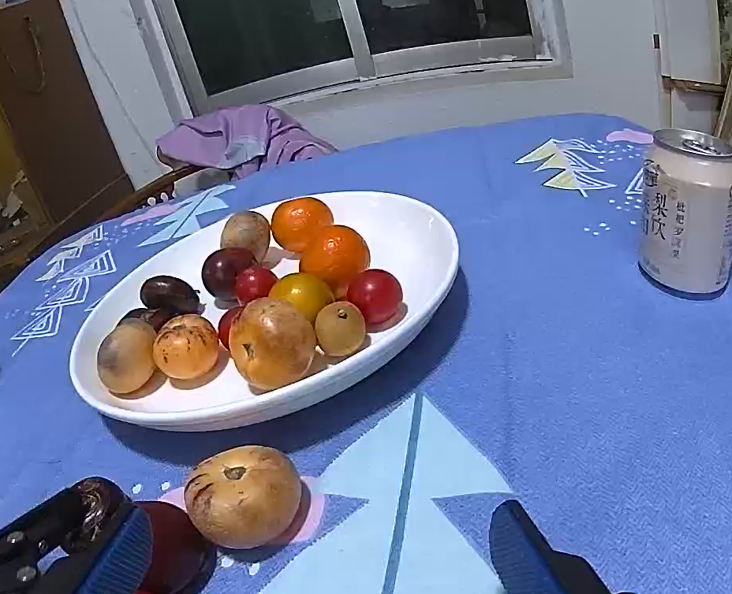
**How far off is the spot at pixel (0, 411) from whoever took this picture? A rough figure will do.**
30 centimetres

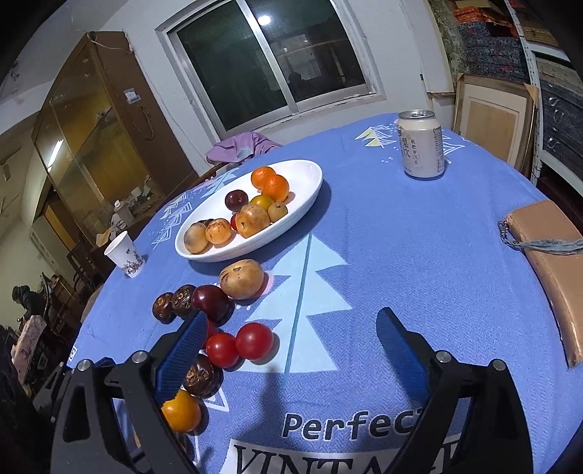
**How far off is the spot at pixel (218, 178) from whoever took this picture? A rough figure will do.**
63 centimetres

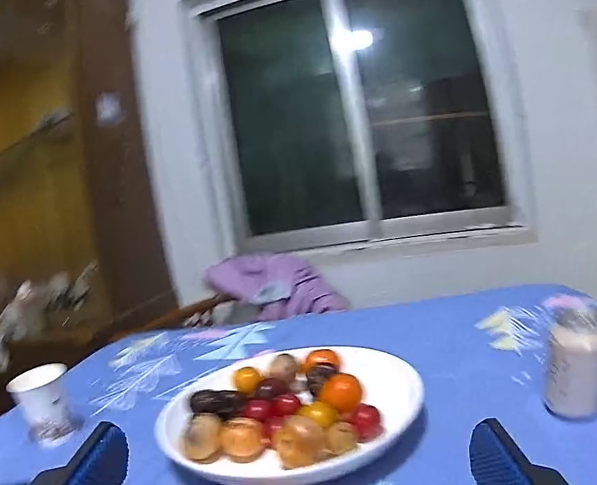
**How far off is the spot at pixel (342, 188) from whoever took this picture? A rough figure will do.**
164 centimetres

